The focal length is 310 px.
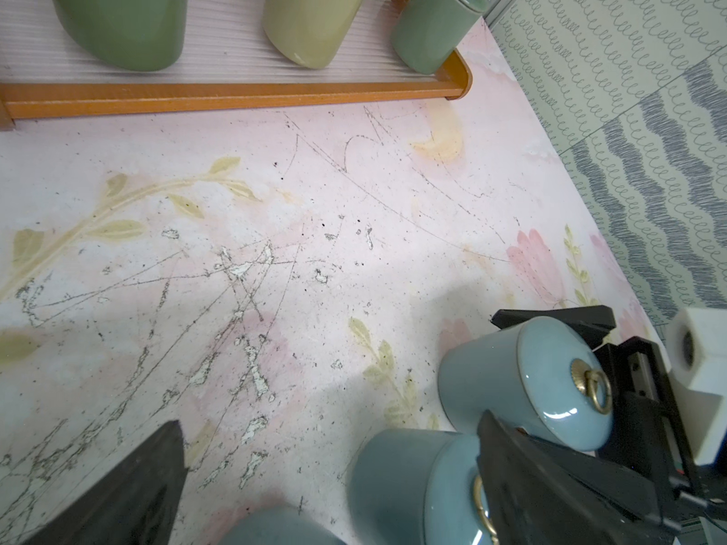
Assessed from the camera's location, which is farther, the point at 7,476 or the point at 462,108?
the point at 462,108

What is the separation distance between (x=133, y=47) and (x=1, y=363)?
0.607 ft

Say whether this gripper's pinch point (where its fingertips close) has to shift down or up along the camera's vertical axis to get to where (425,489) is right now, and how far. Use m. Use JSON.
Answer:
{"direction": "down", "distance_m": 0.049}

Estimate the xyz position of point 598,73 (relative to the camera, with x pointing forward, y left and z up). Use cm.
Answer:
(61.1, -43.5, 34.9)

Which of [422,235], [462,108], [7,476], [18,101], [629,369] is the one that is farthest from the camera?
[462,108]

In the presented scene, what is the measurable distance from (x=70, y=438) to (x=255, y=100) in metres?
0.24

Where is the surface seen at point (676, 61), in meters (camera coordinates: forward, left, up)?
(0.537, -0.498, 0.318)

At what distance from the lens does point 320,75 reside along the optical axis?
0.31 m

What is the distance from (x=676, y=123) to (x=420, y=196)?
516 mm

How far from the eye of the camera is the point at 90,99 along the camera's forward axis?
0.546 ft

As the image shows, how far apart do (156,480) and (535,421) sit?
0.20 m

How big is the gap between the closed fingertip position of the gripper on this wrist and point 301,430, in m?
0.12

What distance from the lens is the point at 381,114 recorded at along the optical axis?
0.36 metres

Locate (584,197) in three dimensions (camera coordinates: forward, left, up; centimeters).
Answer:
(66.7, -44.3, 14.4)

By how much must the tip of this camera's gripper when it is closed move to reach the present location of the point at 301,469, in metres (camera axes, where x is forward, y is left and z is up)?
(0.097, 0.030, -0.068)

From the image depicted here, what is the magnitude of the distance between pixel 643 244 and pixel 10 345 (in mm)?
841

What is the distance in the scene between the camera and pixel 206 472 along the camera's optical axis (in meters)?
0.17

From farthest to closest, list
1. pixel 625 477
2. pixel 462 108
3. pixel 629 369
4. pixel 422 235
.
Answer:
pixel 462 108, pixel 422 235, pixel 629 369, pixel 625 477

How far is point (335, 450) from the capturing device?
20.8 cm

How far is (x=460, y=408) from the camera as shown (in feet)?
0.82

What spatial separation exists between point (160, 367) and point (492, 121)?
1.803ft

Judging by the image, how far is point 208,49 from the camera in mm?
248

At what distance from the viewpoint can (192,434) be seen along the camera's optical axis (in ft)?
0.55

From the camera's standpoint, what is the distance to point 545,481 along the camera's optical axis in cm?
7.3

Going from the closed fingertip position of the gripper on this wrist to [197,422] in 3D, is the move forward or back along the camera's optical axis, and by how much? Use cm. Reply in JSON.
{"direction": "forward", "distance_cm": 7.4}

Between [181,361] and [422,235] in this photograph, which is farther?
[422,235]

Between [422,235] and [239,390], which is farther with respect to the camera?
[422,235]
